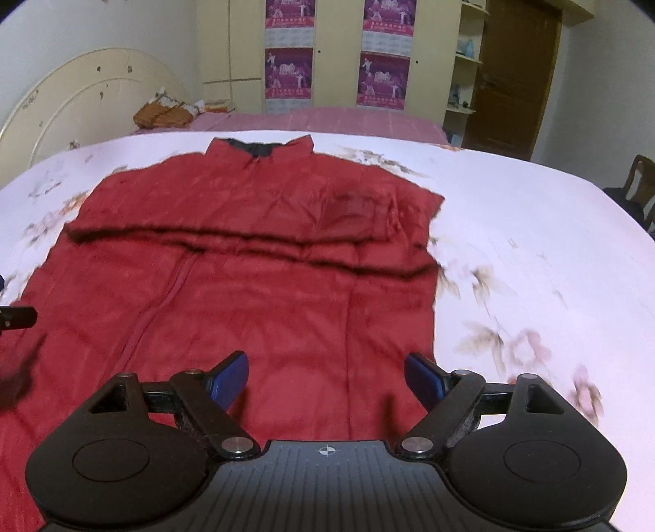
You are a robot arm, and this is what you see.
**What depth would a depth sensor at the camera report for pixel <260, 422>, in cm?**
15.1

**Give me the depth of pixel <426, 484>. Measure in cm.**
4.8

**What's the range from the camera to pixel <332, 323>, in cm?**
21.1

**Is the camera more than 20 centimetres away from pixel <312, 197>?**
yes

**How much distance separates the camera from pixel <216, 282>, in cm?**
23.2

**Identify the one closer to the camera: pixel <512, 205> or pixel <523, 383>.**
pixel <523, 383>

